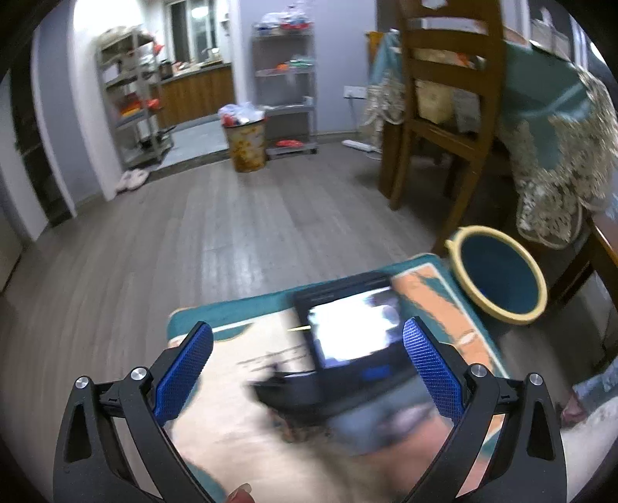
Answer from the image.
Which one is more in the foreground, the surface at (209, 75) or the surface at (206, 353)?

The surface at (206, 353) sits closer.

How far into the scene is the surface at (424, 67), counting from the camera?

49 cm from the camera.

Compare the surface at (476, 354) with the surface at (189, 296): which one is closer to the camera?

The surface at (476, 354), it seems.

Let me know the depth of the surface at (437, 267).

It's about 41 cm away.

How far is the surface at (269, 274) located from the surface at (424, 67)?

Approximately 82 cm.

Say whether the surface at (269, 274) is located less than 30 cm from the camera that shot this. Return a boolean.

False

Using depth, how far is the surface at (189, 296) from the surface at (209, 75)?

Somewhere around 290 cm.

